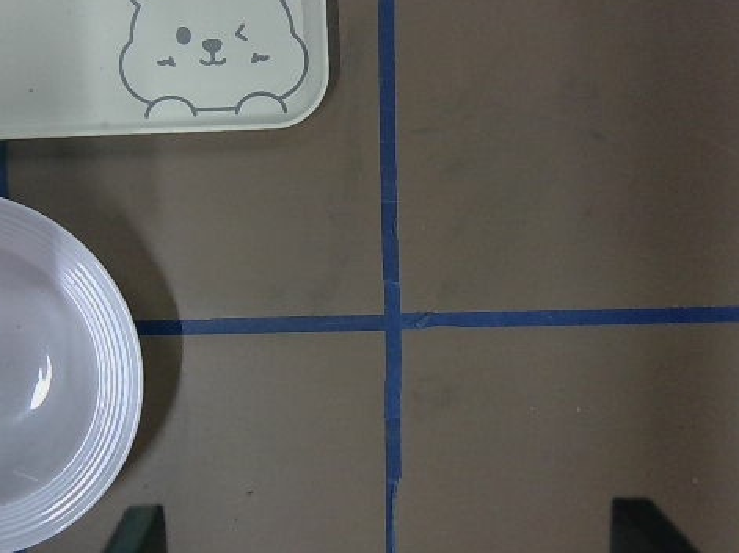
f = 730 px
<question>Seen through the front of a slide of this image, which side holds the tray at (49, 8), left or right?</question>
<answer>Left</answer>
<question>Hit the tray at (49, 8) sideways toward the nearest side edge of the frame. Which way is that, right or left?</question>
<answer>Left</answer>
